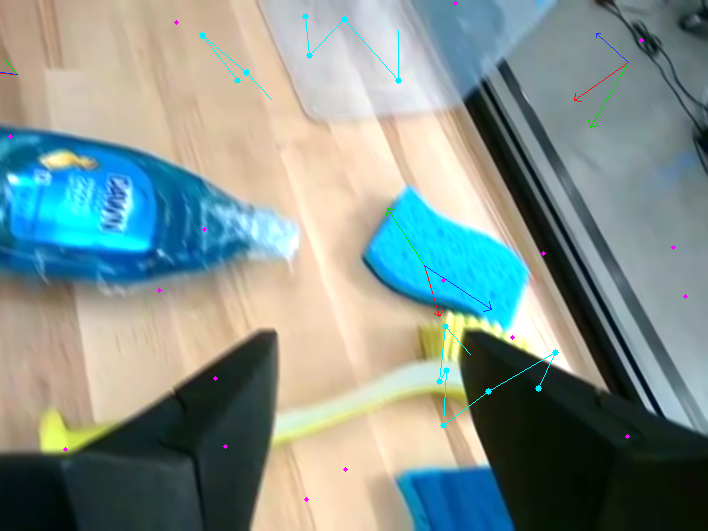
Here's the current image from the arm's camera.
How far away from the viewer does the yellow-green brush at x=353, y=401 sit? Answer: 251 mm
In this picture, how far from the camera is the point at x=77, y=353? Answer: 224 mm
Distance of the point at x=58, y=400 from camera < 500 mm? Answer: Yes
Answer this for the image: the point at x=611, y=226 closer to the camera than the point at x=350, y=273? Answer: No
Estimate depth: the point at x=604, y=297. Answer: 366 mm
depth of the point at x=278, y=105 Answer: 342 mm
